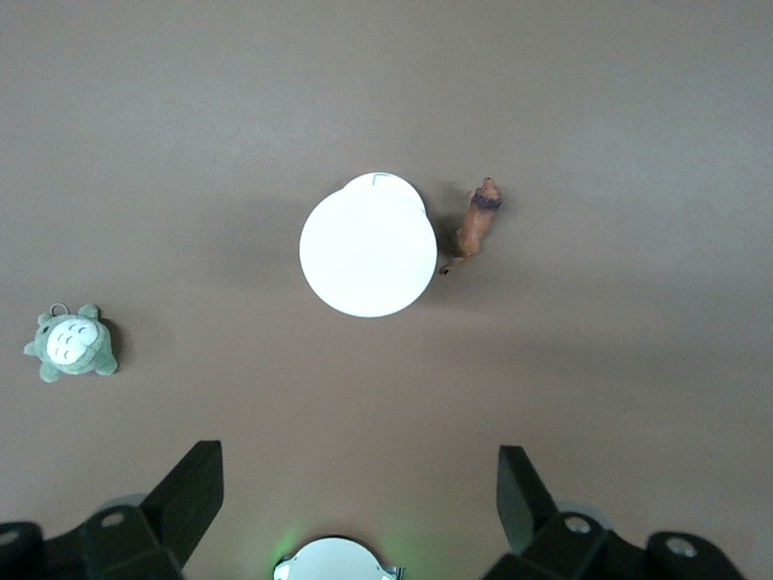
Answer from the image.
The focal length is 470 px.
the smooth white round-topped stand seen at 368,247 measured width: 0.11 m
the smooth white round-topped stand seen at 368,247 distance from lens: 0.39 m
